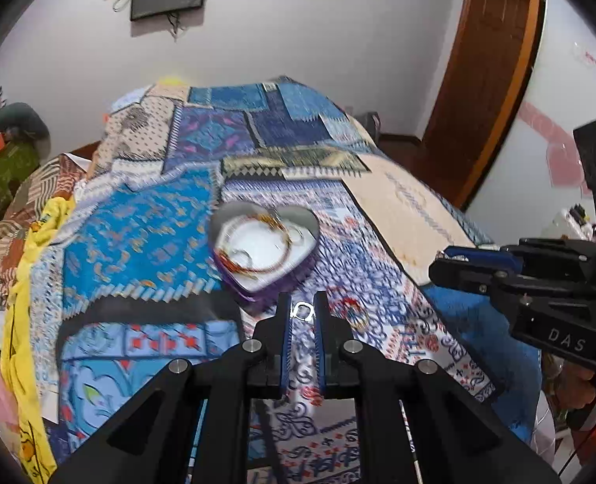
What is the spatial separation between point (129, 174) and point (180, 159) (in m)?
0.111

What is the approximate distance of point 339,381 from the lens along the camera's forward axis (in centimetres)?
6.6

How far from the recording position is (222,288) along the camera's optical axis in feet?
0.654

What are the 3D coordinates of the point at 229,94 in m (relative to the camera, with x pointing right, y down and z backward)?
(-0.233, -0.489, -0.673)

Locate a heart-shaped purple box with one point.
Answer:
(264, 245)

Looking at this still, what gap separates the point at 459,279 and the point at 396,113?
209.6cm

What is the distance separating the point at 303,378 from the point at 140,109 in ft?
2.181

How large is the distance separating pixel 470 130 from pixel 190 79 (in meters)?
1.953

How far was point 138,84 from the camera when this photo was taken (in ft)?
3.011

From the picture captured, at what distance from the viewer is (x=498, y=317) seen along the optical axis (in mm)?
167

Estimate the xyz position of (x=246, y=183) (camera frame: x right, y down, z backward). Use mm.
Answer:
(-65, -74, -293)

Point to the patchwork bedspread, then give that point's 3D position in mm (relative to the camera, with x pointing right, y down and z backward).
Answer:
(154, 229), at (-161, -13, -236)

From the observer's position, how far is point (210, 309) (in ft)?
0.602

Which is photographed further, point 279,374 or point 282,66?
point 282,66

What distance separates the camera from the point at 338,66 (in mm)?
1280

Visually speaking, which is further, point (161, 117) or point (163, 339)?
point (161, 117)

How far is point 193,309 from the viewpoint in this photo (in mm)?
180

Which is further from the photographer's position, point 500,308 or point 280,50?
point 280,50

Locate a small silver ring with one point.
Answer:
[302, 311]

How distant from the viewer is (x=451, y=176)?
1624mm
